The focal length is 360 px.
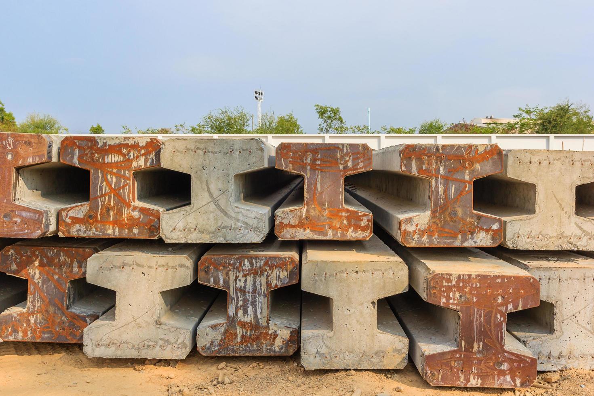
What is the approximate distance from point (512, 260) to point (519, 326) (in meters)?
0.49

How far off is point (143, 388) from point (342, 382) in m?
1.26

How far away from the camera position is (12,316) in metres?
2.69

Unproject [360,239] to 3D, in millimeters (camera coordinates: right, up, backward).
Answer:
(432, -278, -2465)

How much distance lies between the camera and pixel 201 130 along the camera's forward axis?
27.0 meters

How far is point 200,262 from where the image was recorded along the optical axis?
248 cm

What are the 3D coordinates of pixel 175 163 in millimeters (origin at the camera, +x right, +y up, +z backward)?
(-818, 231, -2453)

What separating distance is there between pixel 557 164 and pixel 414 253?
1121mm

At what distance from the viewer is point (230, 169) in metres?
2.45

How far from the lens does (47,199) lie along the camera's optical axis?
277 cm

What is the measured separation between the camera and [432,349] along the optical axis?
2.32 m

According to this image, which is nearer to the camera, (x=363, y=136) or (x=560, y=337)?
(x=560, y=337)

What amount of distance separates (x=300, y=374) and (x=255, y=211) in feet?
3.72

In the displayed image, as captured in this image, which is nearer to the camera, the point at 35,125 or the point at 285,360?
the point at 285,360

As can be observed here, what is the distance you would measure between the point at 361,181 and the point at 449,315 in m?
3.09

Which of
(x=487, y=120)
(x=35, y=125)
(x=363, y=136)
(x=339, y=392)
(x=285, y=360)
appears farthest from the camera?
(x=487, y=120)

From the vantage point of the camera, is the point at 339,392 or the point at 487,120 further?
the point at 487,120

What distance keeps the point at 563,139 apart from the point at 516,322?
12517mm

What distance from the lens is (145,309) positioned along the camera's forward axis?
2490 mm

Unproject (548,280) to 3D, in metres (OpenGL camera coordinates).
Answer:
(1.70, -0.56, -2.46)

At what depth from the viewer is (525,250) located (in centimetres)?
281

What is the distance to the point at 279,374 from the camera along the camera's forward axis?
2439 mm

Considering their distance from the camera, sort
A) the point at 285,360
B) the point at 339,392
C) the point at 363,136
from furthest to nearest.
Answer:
the point at 363,136
the point at 285,360
the point at 339,392
